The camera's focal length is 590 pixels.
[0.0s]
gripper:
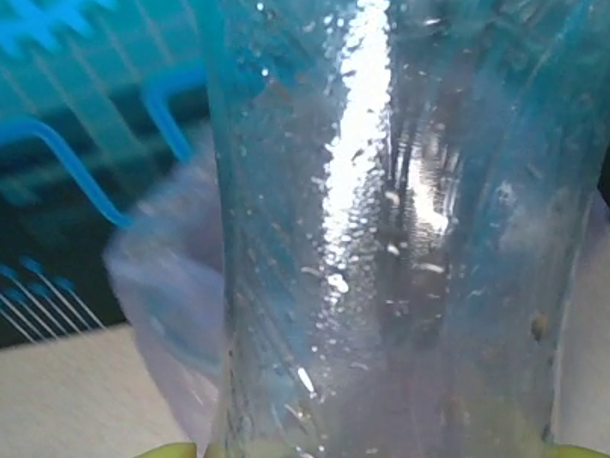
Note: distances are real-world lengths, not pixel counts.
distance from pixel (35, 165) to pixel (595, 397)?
0.588 m
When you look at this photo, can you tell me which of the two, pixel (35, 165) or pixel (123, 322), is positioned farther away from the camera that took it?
Pixel (123, 322)
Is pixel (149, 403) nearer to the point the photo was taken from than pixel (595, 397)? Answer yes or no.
No
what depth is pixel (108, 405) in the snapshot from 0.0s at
0.697 m
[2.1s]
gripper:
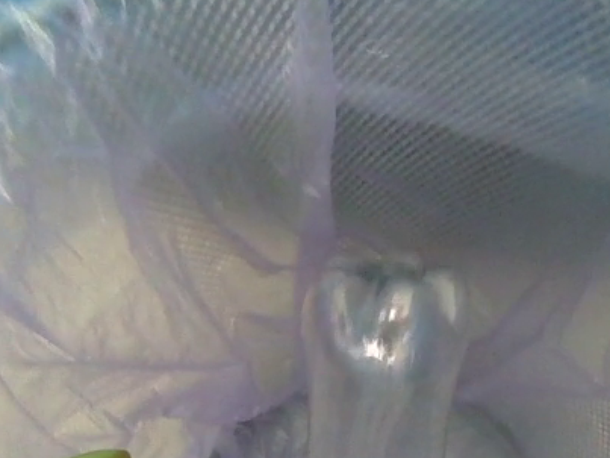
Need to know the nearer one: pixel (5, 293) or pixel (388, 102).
Pixel (5, 293)
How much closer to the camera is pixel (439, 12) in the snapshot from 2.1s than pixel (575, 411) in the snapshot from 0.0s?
0.337 m
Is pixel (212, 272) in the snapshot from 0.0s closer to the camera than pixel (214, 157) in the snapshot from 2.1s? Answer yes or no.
No
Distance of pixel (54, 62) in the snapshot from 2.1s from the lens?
0.129 m
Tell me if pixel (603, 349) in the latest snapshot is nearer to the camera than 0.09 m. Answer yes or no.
No
